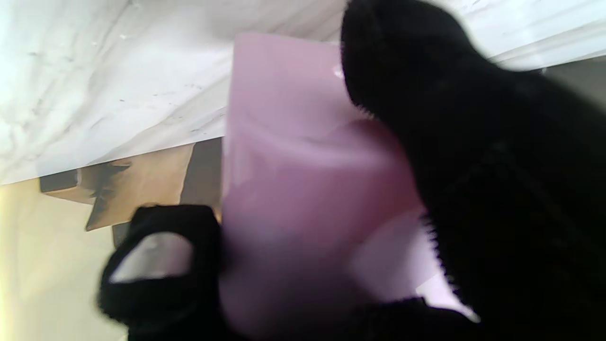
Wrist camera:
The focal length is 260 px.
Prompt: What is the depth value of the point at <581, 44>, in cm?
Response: The depth is 32.3 centimetres.

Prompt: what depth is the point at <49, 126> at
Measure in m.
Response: 0.272 metres, roughly.

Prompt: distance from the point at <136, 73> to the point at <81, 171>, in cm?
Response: Roughly 42.5 centimetres in a straight line.

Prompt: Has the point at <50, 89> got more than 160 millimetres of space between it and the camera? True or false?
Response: true

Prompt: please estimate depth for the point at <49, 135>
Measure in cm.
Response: Around 30.0 centimetres.

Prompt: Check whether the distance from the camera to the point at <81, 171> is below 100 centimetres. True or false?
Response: true

